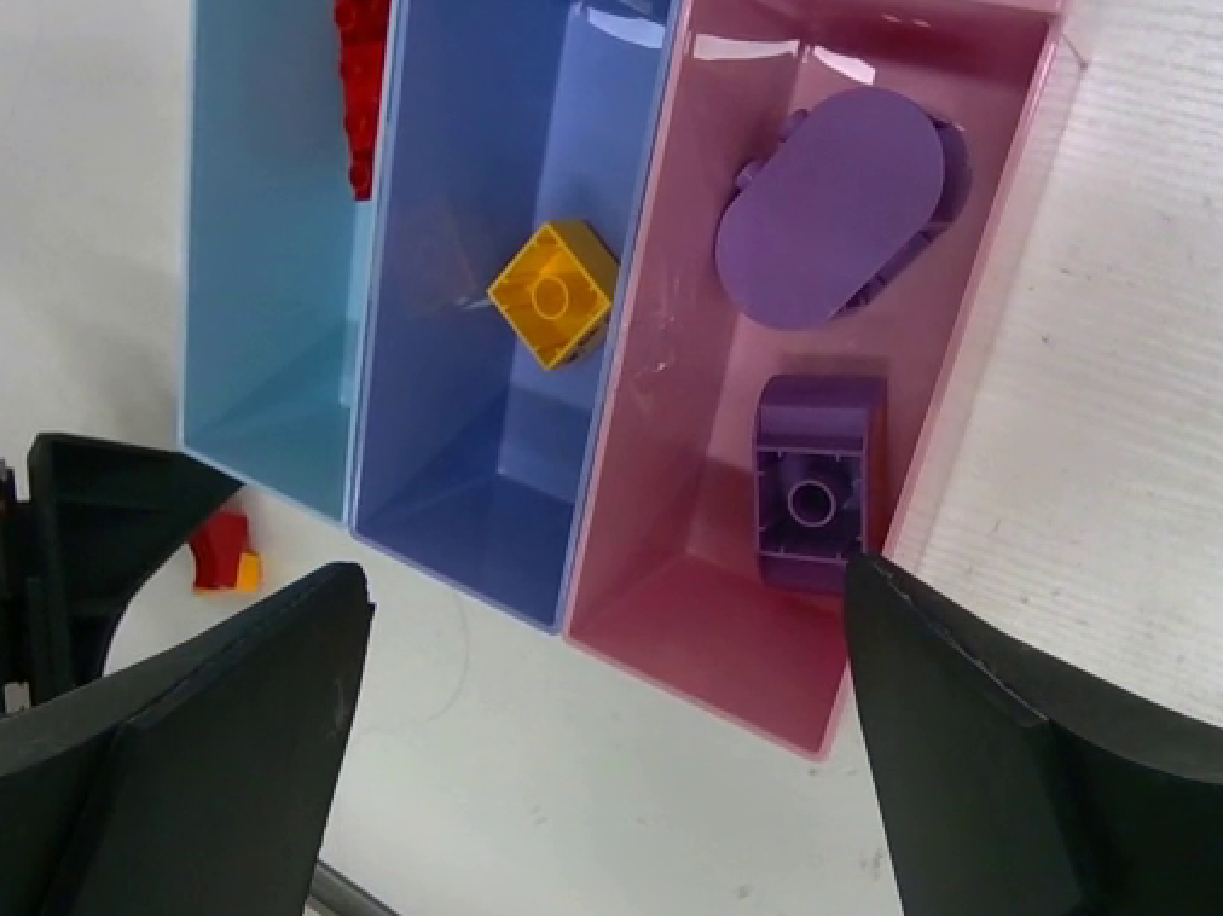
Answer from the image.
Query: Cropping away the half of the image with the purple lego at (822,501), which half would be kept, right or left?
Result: left
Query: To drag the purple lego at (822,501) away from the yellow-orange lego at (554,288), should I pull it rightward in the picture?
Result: yes
